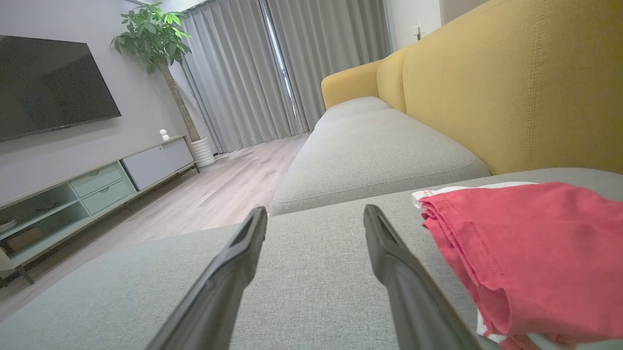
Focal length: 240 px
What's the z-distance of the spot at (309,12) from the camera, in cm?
306.9 cm.
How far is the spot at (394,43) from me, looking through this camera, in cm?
278.7 cm.
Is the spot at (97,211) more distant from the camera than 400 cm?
No.
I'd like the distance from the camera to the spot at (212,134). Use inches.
154.3 in.
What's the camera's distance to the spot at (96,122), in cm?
223.0 cm.
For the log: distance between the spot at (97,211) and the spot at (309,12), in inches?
127.7 in.
